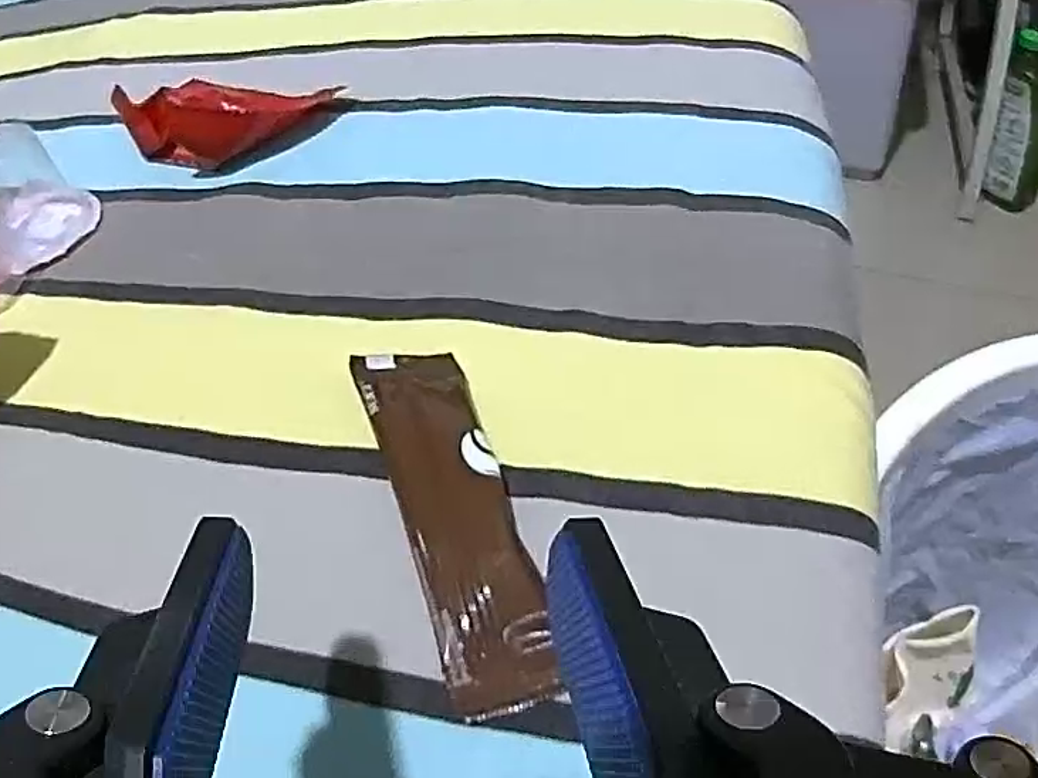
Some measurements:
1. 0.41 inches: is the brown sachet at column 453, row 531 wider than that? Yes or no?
Yes.
